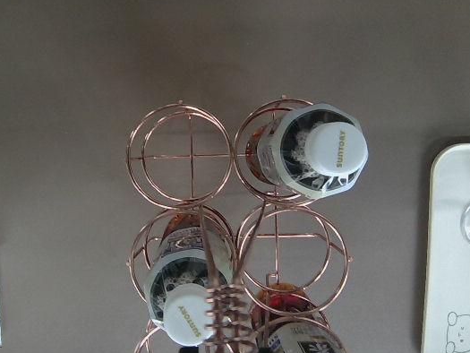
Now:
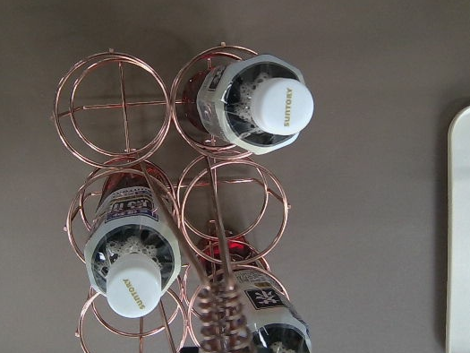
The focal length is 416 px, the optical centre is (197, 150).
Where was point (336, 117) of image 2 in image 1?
hidden
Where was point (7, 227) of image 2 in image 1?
[37, 246]
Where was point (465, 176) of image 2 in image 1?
[444, 207]
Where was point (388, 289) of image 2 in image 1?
[372, 303]
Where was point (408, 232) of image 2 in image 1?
[392, 254]
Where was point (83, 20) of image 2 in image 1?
[103, 65]
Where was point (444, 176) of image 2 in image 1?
[426, 205]
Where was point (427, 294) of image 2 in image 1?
[406, 307]
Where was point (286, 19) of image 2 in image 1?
[286, 65]
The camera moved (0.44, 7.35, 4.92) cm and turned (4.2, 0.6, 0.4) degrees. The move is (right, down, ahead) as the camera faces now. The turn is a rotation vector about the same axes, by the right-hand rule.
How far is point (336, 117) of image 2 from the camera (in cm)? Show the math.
In image 1: hidden, so can't triangulate
Estimated depth ≈ 44.1 cm
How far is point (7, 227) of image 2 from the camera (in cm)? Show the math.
In image 1: (37, 246)
Lens distortion: small
With the camera's turn undone = (37, 246) rotated by (-4.2, -0.6, -0.4) degrees = (29, 280)
Shift in y = 280 - 227 = 53 px
Pixels from centre = 280 - 150 = 130 px
Depth = (focal length × move down - pixels from centre × move ahead) / shift = (416 × 7.35 - 130 × 4.92) / 53 = (3057.6 - 639.6) / 53 = 2418 / 53 = 45.6 cm
